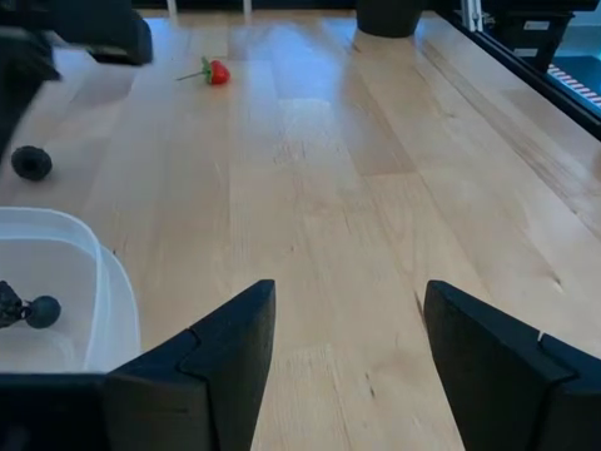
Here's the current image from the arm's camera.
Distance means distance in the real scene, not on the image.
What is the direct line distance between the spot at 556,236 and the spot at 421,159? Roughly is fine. 0.11 metres
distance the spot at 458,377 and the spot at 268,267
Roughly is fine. 0.16 metres
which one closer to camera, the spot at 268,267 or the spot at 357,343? The spot at 357,343
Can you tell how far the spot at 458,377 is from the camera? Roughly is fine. 0.08 metres
